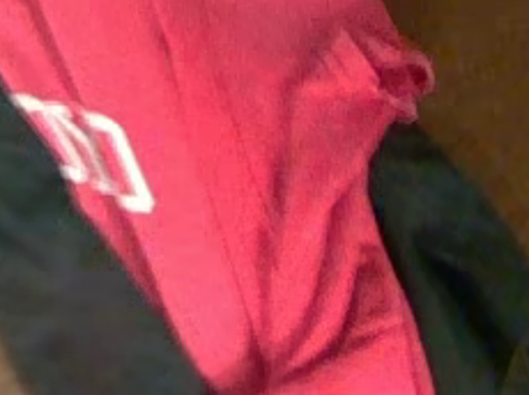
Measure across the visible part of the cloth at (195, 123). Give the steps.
Physical span ≈ 14.4 cm
Opposite edges: (72, 183), (392, 29)
Span in pixels = √((392 − 72)² + (183 − 29)²) = 355 px
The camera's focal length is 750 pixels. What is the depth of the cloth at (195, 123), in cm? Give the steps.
Depth = focal length × physical span ÷ span in pixels = 750 × 14.4 ÷ 355 = 30.4 cm
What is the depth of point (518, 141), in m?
0.327
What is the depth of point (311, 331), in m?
0.270
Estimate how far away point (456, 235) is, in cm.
30.1
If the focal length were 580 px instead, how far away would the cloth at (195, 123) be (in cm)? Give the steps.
Depth = focal length × physical span ÷ span in pixels = 580 × 14.4 ÷ 355 = 23.5 cm
